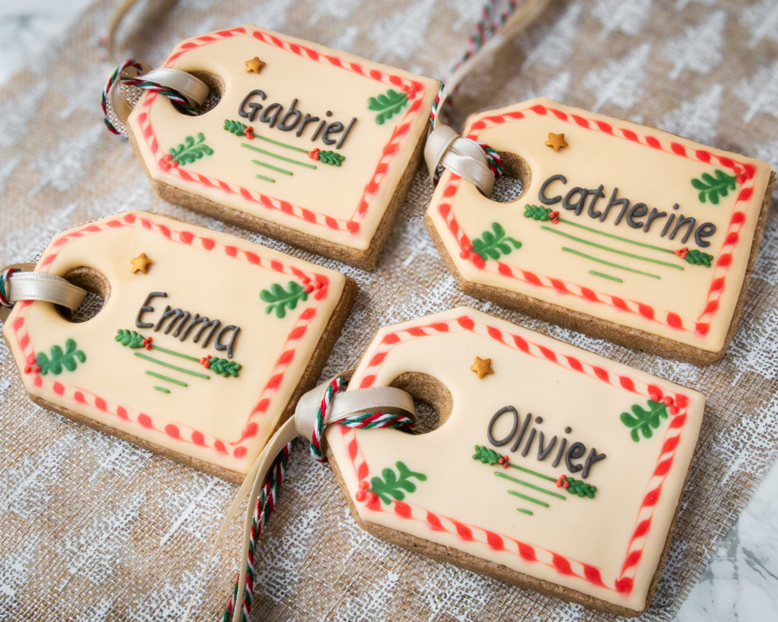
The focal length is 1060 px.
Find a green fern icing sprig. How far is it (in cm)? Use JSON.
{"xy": [395, 483], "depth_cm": 28.3}
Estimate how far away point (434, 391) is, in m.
0.298
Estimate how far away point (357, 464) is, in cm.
28.6
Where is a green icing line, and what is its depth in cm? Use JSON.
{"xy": [610, 249], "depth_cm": 30.2}
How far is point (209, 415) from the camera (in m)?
0.295
